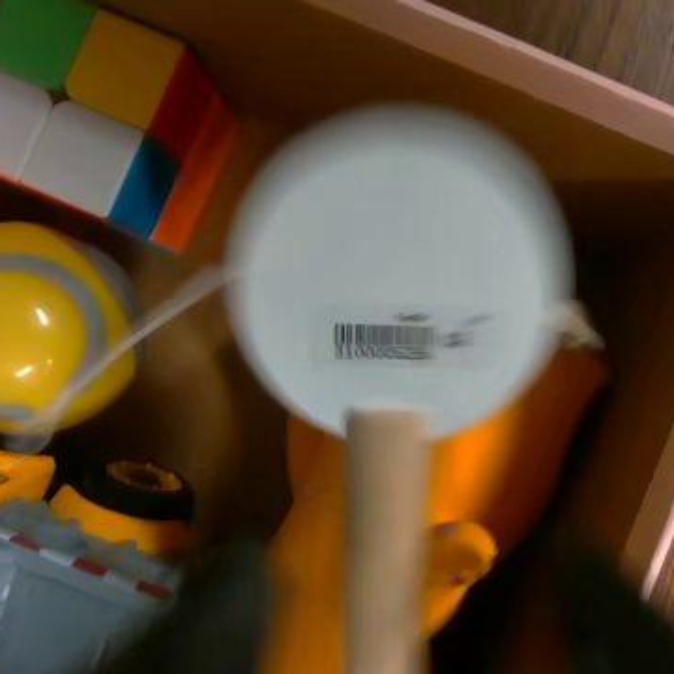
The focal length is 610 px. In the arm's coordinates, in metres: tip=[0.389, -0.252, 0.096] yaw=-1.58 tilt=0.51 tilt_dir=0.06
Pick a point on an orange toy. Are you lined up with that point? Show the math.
Orange toy: pixel (498, 461)
Where the gripper would land: (417, 508)
Offset right in the image ≈ 0.017 m
Offset up in the image ≈ 0.009 m
Image right, in the arm's axes = (cos(yaw), sin(yaw)) = (cos(-1.58), sin(-1.58)) = (-0.009, -1.000)
Image up, in the arm's axes = (-sin(yaw), cos(yaw)) = (1.000, -0.009)
Move = offset right × image right + offset up × image up = 0.017 × (-0.009, -1.000) + 0.009 × (1.000, -0.009) = (0.009, -0.017) m
New position = tip + move = (0.389, -0.252) + (0.009, -0.017) = (0.398, -0.269) m
Length of the move = √(0.009² + (-0.017)²) = 0.019 m
Lined up (within 0.02 m)? 0.019 < 0.02, so yes
